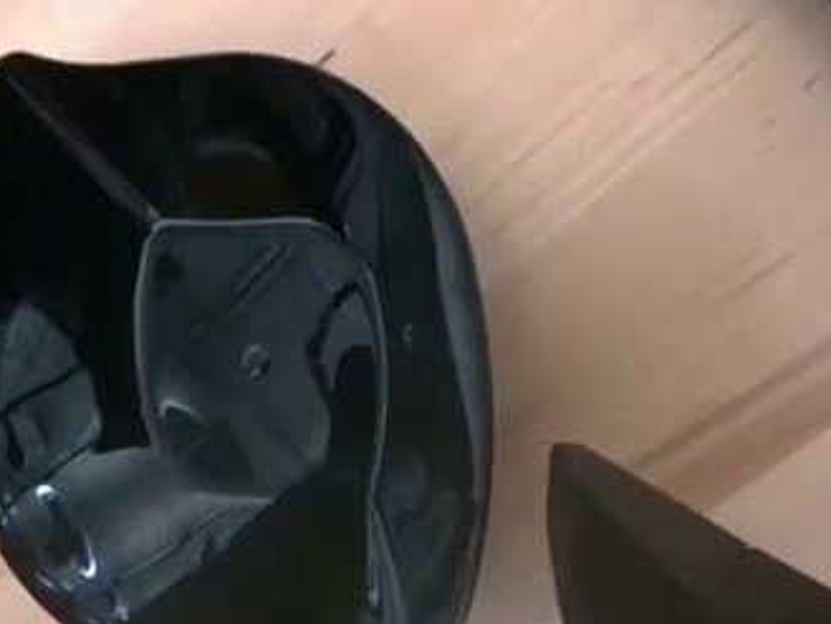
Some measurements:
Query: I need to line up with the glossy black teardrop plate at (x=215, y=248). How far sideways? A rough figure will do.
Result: left by 37 mm
